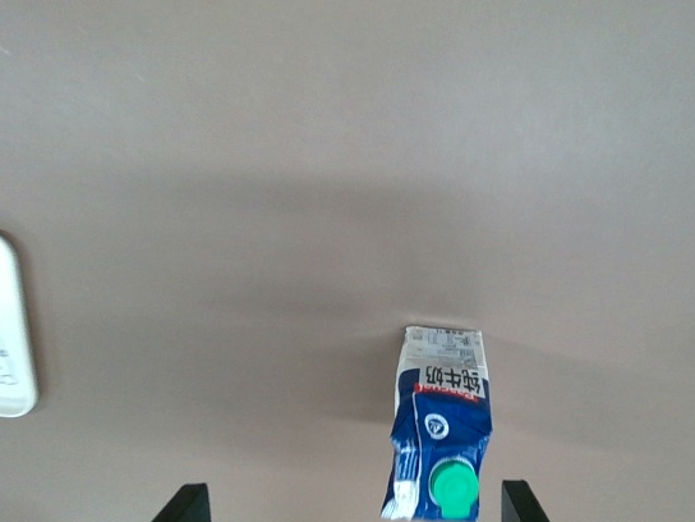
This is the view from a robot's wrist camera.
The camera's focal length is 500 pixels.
The gripper must shift which way to line up with the green cap, left or right?
Answer:
right
